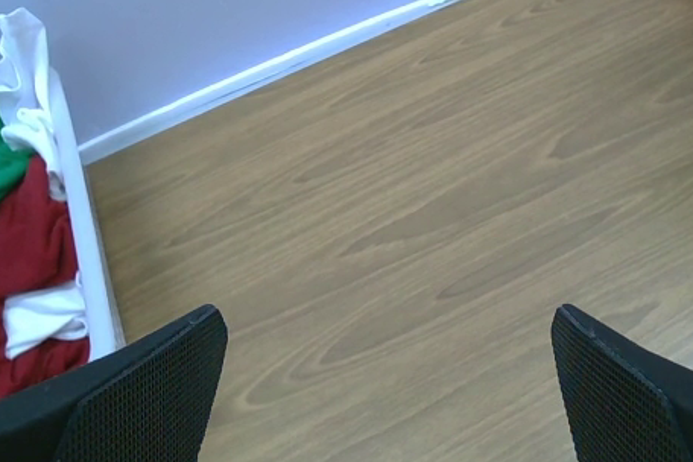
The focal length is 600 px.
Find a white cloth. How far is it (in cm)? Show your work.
Position in the image: (46, 313)
Edge pixels: (35, 291), (47, 338)
Apparent size = √((47 - 35)² + (338 - 291)²) = 49 px
Physical size ≈ 3.4 cm
Depth = focal length · physical size / apparent size = 600 · 3.4 / 49 = 41.6 cm
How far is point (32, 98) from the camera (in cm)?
47.7
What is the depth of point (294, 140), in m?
0.55
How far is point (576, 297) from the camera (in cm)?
42.0
